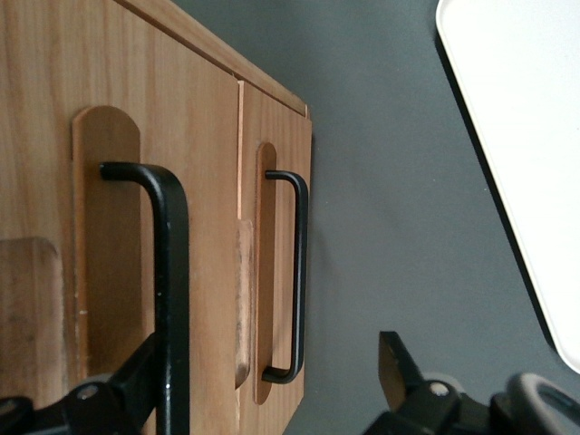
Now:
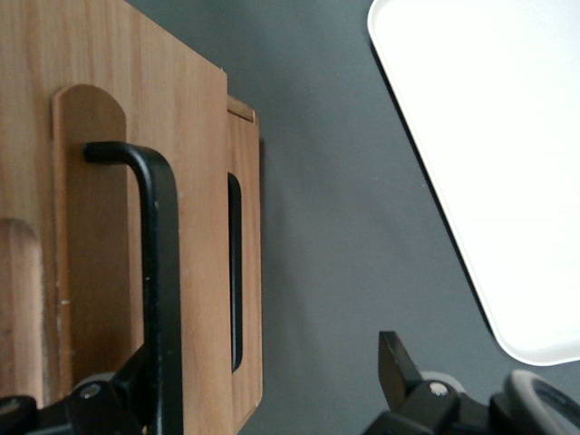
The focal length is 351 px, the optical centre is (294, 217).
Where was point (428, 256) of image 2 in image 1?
[486, 259]
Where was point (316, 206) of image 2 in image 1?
[369, 204]
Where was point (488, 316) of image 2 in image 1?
[548, 322]
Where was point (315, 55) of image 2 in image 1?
[374, 48]
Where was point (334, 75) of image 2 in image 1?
[394, 70]
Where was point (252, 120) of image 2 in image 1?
[305, 115]
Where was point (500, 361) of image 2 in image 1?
[558, 367]
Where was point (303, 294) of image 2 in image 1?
[351, 293]
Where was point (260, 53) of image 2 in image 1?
[314, 45]
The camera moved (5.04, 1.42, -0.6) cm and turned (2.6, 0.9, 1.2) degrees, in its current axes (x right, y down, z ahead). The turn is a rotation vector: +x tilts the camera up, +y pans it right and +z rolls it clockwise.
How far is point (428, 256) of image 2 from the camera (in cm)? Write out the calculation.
In image 1: (486, 259)
Lens distortion: small
With the camera's turn undone = (486, 259) rotated by (-2.6, -0.9, -1.2) degrees = (481, 271)
Disparity in x = 481 - 428 = 53 px
Pixels from centre = 481 - 294 = 187 px
Depth = (focal length * move right - pixels from centre * move ahead) / disparity = (351 * 5.04 - 187 * (-0.6)) / 53 = (1769.04 - (-112.2)) / 53 = 1881.24 / 53 = 35.5 cm
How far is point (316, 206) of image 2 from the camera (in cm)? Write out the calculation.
In image 1: (369, 204)
Lens distortion: small
With the camera's turn undone = (369, 204) rotated by (-2.6, -0.9, -1.2) degrees = (363, 218)
Disparity in x = 363 - 316 = 47 px
Pixels from centre = 363 - 294 = 69 px
Depth = (focal length * move right - pixels from centre * move ahead) / disparity = (351 * 5.04 - 69 * (-0.6)) / 47 = (1769.04 - (-41.4)) / 47 = 1810.44 / 47 = 38.5 cm
